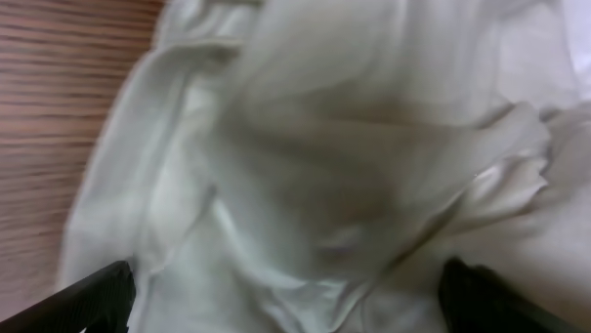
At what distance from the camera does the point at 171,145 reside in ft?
0.348

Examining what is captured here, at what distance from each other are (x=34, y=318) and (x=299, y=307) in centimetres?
8.6

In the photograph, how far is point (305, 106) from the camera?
0.107 m

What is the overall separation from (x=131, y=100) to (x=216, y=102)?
0.085ft

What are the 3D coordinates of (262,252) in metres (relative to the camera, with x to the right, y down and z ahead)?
(-0.012, 0.032, 0.117)

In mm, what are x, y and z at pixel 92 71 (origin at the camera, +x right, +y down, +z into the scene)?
(-61, -28, 93)

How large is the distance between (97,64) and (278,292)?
0.099 metres

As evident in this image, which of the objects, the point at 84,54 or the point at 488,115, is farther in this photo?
the point at 488,115

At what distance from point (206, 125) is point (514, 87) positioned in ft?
0.436

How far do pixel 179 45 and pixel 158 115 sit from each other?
23 millimetres

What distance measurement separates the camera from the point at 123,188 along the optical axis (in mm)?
102

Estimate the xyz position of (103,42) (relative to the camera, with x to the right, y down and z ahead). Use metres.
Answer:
(-0.057, -0.037, 0.092)

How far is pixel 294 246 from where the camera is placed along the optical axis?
11.7 cm

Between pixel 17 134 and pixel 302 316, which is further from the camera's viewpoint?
pixel 302 316

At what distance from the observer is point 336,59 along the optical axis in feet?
0.351

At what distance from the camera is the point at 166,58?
0.098 metres

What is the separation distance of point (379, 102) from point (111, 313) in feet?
0.343

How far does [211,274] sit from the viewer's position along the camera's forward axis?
0.116 m

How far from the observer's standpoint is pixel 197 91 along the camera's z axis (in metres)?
0.105

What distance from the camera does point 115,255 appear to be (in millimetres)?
106

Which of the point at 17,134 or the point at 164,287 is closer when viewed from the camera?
the point at 17,134
